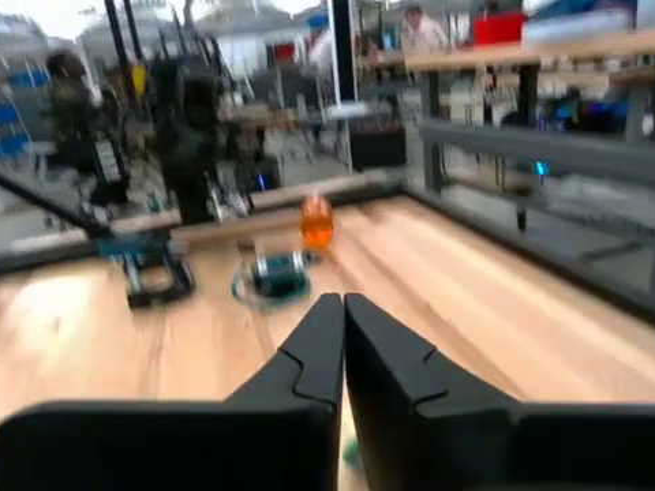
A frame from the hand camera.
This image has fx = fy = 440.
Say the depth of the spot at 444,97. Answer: approximately 211.7 cm
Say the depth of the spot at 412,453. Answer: approximately 6.1 cm
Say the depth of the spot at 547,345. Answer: approximately 38.0 cm
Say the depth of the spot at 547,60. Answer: approximately 138.5 cm
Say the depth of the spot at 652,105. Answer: approximately 312.9 cm
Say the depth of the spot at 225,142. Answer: approximately 57.1 cm
